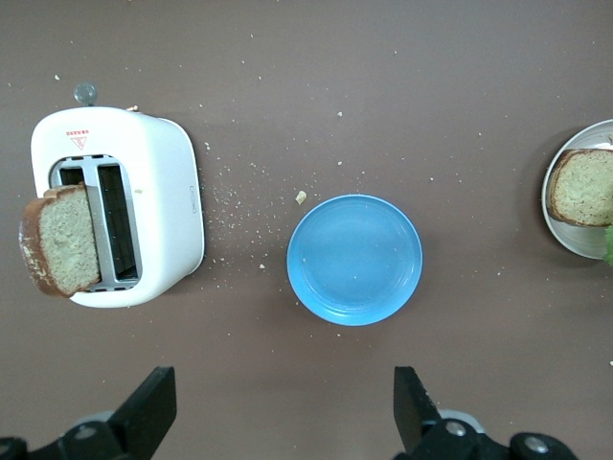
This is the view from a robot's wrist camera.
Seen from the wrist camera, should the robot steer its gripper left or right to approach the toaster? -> left
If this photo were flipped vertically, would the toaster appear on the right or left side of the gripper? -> left
